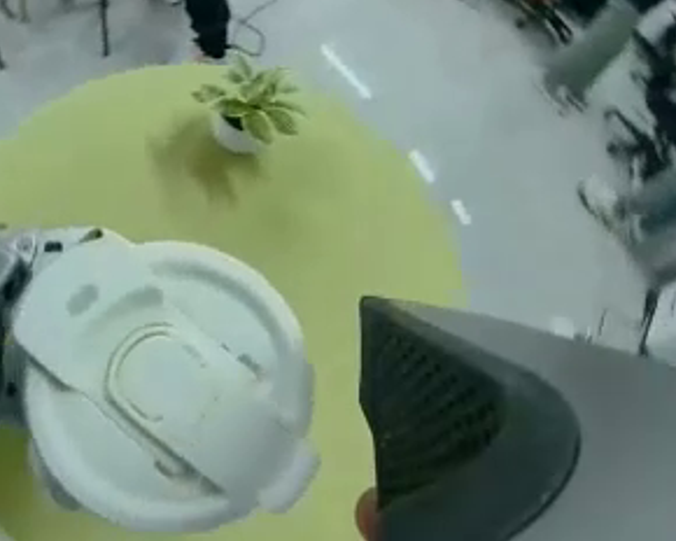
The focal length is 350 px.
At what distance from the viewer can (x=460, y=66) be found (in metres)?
1.746

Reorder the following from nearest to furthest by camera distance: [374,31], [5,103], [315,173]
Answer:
1. [315,173]
2. [5,103]
3. [374,31]

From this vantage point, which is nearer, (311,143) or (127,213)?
(127,213)

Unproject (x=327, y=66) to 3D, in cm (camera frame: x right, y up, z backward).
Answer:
(0.8, 84.3, -137.4)

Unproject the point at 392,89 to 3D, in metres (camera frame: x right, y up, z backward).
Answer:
(0.285, 0.753, -1.483)

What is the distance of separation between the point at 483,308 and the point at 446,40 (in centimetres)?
141.4

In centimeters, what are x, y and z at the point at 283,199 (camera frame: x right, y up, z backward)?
(-4.8, 6.4, -32.7)

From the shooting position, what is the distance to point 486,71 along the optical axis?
1.827 meters

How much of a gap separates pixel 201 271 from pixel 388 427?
6.6cm

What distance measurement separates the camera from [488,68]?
184.5 centimetres

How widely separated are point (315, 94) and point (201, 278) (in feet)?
1.133

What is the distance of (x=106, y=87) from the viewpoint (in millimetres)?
270

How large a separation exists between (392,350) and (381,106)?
1500 millimetres

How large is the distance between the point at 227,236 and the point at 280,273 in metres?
0.055

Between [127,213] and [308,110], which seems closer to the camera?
[127,213]

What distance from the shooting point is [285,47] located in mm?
1312

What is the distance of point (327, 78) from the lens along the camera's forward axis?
4.446ft

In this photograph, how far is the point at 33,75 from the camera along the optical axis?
2.606 ft

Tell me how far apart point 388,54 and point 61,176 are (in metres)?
1.691

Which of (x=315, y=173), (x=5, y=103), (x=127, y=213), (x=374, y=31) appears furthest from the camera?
(x=374, y=31)

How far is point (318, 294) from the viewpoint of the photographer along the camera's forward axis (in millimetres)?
321

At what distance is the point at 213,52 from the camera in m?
1.090
